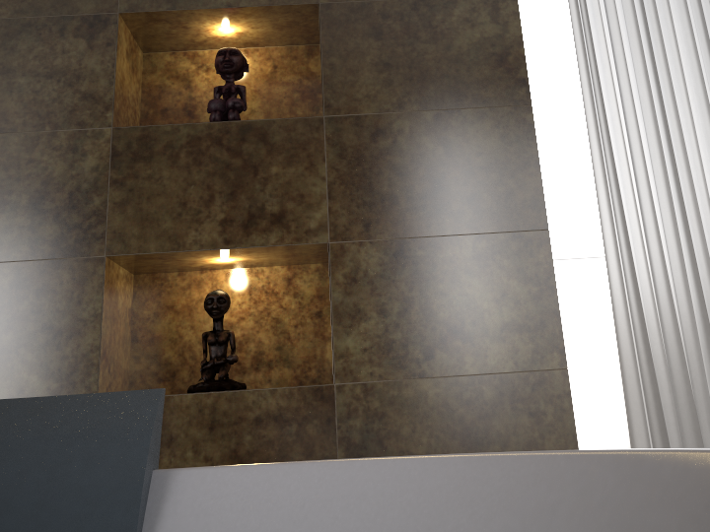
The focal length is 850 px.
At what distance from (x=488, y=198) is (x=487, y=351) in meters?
0.40

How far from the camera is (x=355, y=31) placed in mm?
2401

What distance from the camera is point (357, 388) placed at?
2.23 m

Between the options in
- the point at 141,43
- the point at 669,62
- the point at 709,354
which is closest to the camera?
the point at 709,354

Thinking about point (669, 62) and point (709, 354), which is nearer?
point (709, 354)

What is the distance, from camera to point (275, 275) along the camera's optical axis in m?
2.57

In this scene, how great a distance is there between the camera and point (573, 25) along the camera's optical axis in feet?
7.70

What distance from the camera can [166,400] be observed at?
2.23 metres

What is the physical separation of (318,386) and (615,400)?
2.85 metres

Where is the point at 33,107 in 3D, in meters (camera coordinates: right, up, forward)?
(-0.90, 0.44, 2.37)

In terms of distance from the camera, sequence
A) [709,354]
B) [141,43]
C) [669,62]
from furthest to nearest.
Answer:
[141,43], [669,62], [709,354]

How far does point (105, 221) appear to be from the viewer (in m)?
2.31

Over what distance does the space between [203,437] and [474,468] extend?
1.22m

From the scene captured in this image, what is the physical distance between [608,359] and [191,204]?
3041mm

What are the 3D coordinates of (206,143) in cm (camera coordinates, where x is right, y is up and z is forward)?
(-41, 34, 235)

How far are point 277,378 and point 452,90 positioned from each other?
953 mm

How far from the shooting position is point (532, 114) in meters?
2.35

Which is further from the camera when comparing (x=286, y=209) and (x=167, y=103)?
(x=167, y=103)

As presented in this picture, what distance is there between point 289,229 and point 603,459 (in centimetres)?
143

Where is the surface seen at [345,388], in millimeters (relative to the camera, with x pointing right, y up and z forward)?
(-22, -297, 2230)

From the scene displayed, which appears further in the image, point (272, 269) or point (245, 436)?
point (272, 269)

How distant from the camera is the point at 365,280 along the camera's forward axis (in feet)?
7.46

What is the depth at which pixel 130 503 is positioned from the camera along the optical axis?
1.32m
